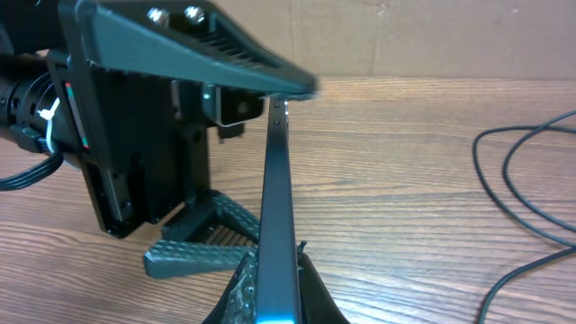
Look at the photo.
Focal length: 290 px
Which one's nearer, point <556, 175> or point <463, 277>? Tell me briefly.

Point <463, 277> is in front.

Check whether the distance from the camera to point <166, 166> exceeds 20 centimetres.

No.

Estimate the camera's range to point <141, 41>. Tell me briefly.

Maybe 10 centimetres.

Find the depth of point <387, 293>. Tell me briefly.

Close to 29 centimetres.

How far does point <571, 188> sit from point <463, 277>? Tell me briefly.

Best guess: 19 centimetres.

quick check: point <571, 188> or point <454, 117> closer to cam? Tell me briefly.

I'd say point <571, 188>.

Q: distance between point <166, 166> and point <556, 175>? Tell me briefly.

Looks like 45 centimetres.

